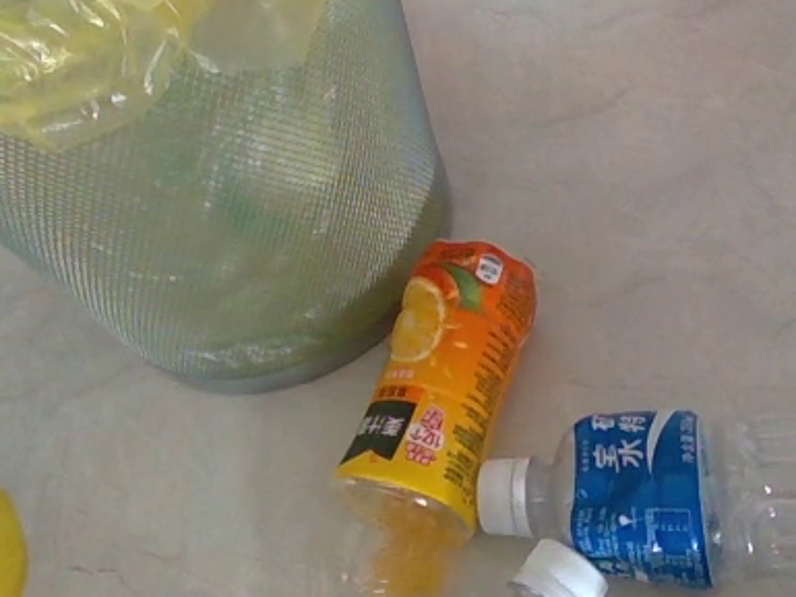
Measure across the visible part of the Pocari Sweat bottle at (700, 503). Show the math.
True size ≈ 5.8 cm
Endpoints: (699, 420), (701, 587)
Size in the image = √((701 − 699)² + (587 − 420)²) = 167 px
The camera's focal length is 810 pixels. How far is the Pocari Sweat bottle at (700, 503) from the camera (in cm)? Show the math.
Distance from the camera = focal length × true size ÷ size in the image = 810 × 5.8 ÷ 167 = 28.1 cm
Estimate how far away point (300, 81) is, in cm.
30.4
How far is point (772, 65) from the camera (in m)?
0.485
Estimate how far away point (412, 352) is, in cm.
35.4
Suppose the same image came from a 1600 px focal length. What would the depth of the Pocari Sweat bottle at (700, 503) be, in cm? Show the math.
Distance from the camera = focal length × true size ÷ size in the image = 1600 × 5.8 ÷ 167 = 55.6 cm
